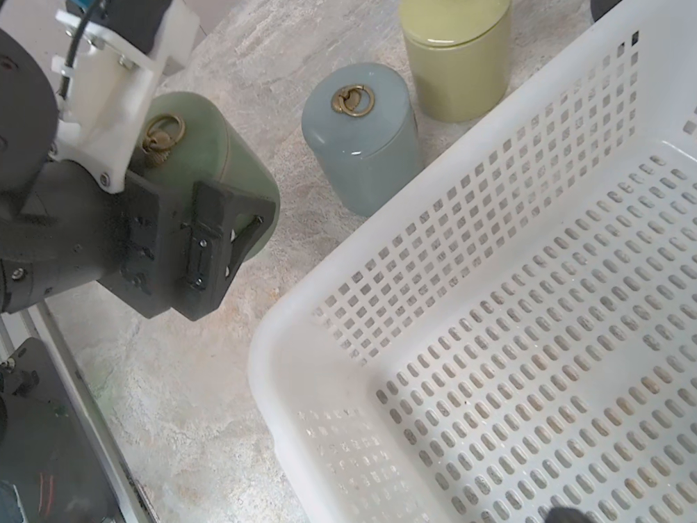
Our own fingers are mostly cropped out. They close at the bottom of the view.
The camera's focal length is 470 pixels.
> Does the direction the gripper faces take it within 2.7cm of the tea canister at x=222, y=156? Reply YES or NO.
NO
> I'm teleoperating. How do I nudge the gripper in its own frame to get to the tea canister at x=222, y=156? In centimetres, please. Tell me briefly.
Move 5.2cm left, 2.0cm up and 17.9cm forward.
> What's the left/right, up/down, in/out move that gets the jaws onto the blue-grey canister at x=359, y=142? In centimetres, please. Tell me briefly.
2.5cm right, 0.9cm up and 25.3cm forward, relative to the hand.
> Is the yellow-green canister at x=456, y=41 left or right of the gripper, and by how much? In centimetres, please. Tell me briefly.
About 9.3cm right.
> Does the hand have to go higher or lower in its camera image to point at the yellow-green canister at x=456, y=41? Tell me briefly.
Should be up.
